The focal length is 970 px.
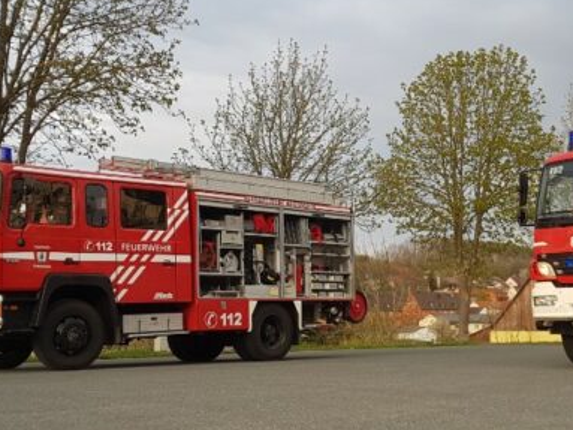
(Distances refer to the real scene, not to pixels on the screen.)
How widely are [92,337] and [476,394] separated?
677 centimetres

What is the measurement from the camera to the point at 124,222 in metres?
14.3

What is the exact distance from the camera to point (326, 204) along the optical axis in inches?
681

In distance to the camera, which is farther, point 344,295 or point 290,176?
point 290,176

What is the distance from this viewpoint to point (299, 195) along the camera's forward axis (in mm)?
16968

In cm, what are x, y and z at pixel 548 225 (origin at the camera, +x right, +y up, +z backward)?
(322, -13, -1164)

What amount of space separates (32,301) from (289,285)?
179 inches

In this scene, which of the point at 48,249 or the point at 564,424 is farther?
the point at 48,249

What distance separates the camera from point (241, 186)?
15.9m

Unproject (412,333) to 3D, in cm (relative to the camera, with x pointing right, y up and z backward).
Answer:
(420, -397, -3211)

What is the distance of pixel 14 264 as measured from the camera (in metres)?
13.0

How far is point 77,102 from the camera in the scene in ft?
68.4

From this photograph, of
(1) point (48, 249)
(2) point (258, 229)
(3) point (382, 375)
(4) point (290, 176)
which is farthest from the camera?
(4) point (290, 176)

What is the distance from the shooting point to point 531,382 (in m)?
9.66

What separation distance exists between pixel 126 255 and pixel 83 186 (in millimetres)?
1148

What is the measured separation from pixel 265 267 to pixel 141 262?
244 cm

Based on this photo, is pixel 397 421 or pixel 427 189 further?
pixel 427 189

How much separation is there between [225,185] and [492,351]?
303 inches

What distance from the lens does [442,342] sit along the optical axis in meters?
29.2

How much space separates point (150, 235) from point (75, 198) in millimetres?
1260

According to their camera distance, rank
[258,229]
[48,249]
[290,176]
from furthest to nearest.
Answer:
[290,176], [258,229], [48,249]

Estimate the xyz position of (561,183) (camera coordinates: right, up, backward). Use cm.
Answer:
(341, 39, -1171)

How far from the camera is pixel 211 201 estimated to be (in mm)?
15302
